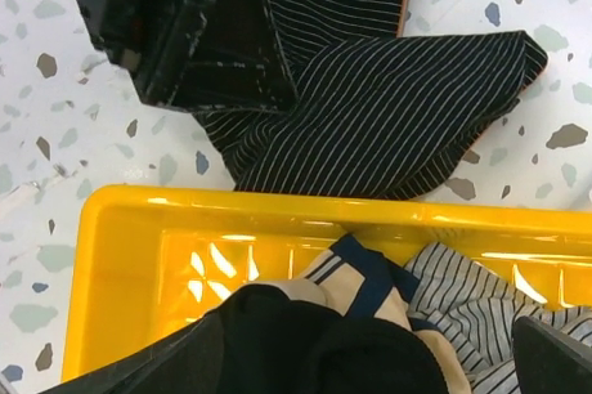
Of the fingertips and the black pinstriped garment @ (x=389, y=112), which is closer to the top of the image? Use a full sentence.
The black pinstriped garment @ (x=389, y=112) is nearer the top of the image than the fingertips.
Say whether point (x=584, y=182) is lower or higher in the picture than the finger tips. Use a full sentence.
Point (x=584, y=182) is higher in the picture.
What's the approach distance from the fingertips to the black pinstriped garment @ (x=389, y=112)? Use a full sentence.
Along the gripper's pointing direction, the black pinstriped garment @ (x=389, y=112) lies ahead of the fingertips by 15.4 centimetres.
